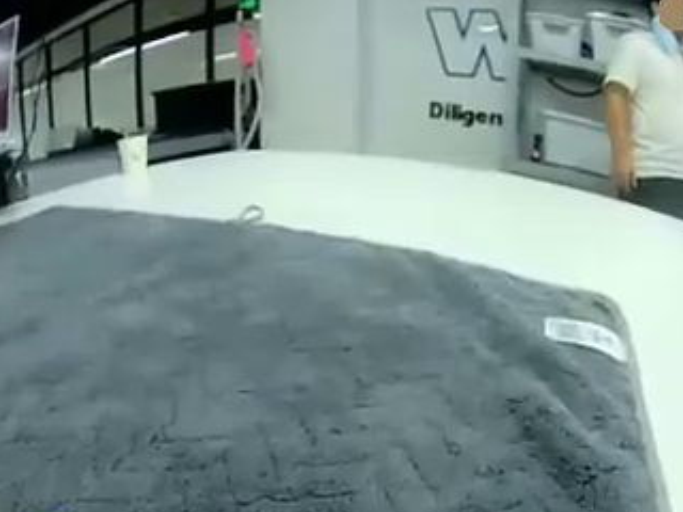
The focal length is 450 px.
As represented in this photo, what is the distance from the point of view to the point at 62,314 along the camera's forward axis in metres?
0.25

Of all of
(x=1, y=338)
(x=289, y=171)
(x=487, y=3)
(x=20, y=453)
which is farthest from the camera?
(x=487, y=3)

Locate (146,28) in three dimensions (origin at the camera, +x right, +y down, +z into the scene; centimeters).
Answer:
(-187.1, -244.0, 389.7)

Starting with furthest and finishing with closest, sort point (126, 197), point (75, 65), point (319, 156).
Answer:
1. point (75, 65)
2. point (319, 156)
3. point (126, 197)

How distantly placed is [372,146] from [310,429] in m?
2.83

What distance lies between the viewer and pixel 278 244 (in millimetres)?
373

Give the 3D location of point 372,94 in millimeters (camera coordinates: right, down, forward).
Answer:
(206, -1045, 2775)

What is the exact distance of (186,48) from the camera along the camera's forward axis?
12.536 feet

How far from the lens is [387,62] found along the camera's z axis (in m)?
2.69

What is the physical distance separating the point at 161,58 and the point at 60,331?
14.965 ft

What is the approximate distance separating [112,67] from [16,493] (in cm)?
522.0

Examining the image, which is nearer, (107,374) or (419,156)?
(107,374)

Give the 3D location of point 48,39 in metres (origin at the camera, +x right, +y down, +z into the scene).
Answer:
(-3.450, -2.958, 4.291)

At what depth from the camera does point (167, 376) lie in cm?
18.8

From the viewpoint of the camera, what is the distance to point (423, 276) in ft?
1.01

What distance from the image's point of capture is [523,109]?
94.69 inches

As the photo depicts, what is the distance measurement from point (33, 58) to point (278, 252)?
6.44 metres

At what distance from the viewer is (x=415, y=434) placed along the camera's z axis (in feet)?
0.51

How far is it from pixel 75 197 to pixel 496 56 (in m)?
2.47

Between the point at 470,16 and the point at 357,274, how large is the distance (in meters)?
2.71

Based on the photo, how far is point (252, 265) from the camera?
1.050 ft

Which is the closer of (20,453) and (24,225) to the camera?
(20,453)

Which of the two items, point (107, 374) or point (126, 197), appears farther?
point (126, 197)
